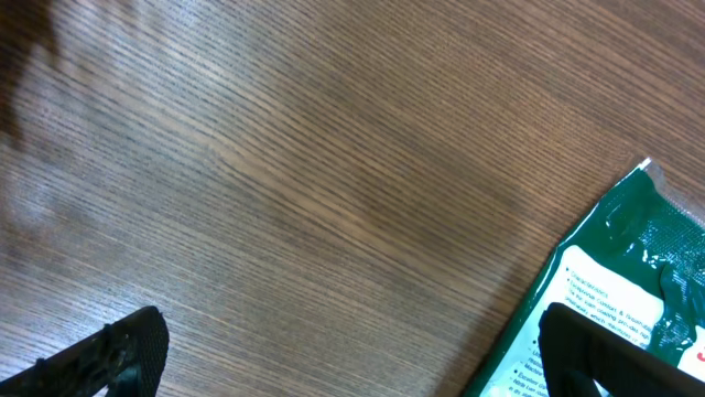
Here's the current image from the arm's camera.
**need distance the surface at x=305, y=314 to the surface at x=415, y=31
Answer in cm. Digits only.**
12.9

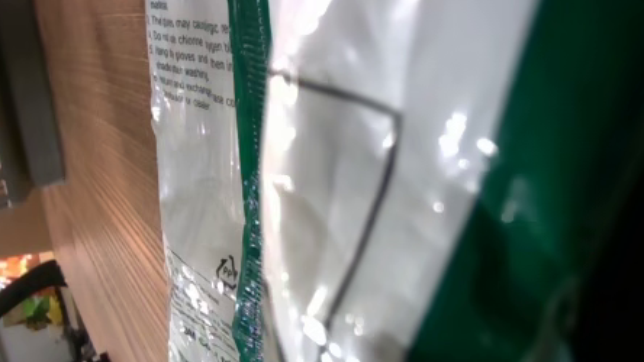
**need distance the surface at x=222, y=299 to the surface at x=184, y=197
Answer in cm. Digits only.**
3.0

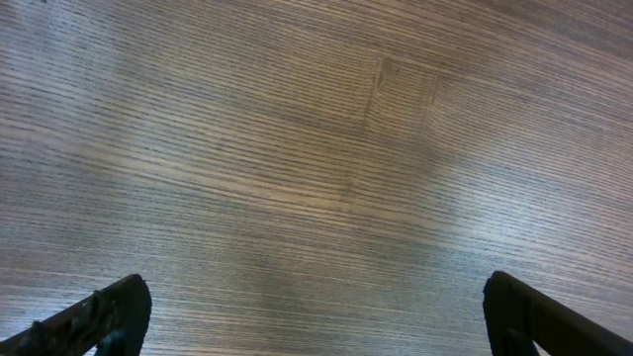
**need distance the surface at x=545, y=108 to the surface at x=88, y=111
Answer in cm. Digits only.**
27.2

